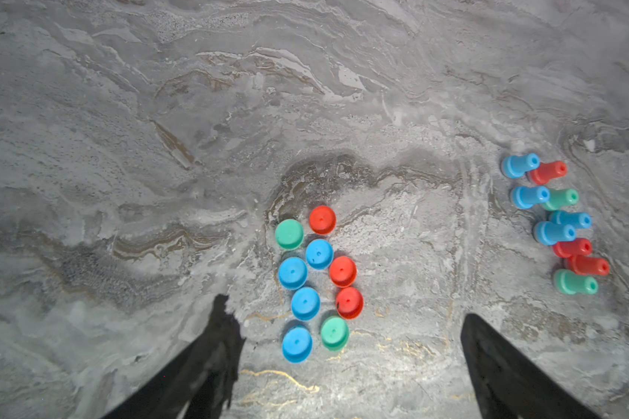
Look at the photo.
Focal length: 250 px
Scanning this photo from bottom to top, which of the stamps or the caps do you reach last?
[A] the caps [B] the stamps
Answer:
B
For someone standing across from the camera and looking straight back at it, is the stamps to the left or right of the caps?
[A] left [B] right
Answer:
A
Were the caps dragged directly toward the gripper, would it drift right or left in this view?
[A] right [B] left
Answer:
A
